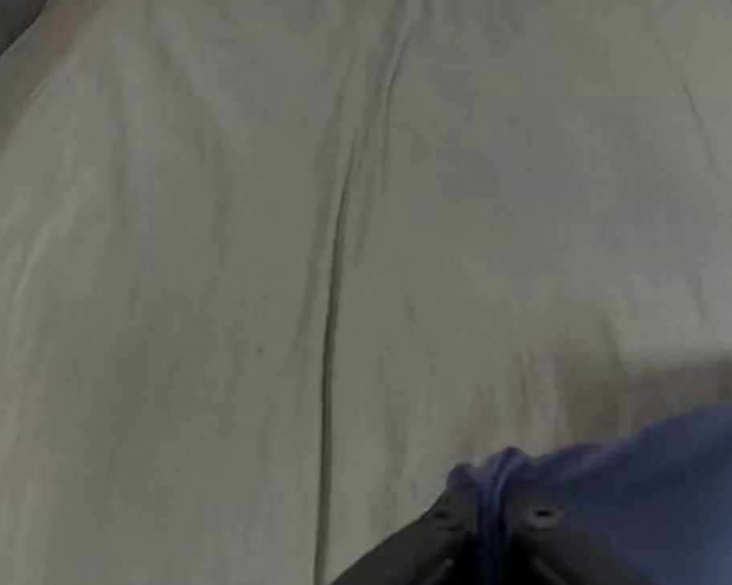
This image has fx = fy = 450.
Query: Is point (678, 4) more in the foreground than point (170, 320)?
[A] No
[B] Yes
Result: [A]
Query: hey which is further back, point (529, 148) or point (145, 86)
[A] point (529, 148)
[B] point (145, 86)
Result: [B]
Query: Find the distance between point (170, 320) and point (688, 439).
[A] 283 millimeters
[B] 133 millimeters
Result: [A]
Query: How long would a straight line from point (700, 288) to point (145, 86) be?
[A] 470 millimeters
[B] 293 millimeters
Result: [A]
